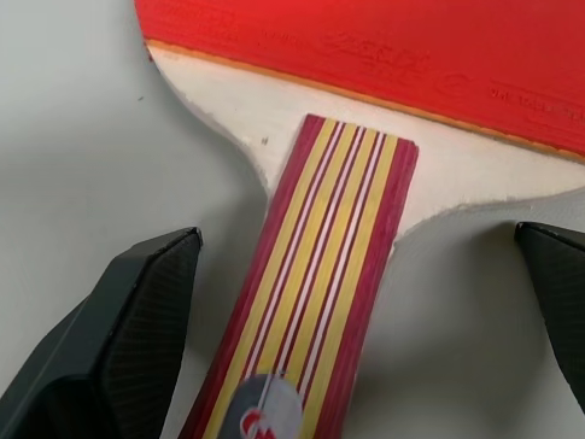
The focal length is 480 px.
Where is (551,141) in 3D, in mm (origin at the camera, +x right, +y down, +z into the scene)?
(55, -17, 98)

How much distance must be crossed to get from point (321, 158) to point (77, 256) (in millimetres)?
59

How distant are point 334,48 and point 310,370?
0.236ft

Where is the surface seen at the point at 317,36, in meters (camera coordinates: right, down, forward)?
(0.006, -0.043, 0.111)

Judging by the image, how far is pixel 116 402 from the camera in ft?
0.21

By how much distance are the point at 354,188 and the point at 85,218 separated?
64mm

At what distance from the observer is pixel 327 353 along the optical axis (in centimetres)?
7.9

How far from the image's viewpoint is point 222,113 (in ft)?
0.36

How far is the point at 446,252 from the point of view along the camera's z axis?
0.344 feet

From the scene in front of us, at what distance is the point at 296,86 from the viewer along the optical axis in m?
0.11

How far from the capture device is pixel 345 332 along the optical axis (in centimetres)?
8.1

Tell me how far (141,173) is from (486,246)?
8.3 centimetres

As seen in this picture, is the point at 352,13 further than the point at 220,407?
Yes

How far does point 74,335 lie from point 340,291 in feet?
0.14

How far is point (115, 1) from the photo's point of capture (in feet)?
0.44

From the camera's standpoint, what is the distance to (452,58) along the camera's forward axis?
10.6 centimetres

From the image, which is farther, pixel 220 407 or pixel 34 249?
pixel 34 249

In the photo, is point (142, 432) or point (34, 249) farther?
point (34, 249)

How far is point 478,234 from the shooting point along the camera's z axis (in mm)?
107

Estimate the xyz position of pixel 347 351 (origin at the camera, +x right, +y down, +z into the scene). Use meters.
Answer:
(0.009, 0.022, 0.080)
